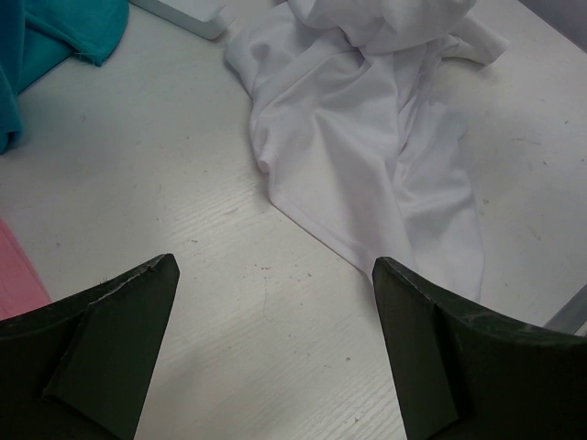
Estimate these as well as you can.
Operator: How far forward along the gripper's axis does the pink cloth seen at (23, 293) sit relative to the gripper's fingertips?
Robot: Estimated 29 mm.
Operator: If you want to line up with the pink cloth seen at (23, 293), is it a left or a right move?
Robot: Left, judging by the image.
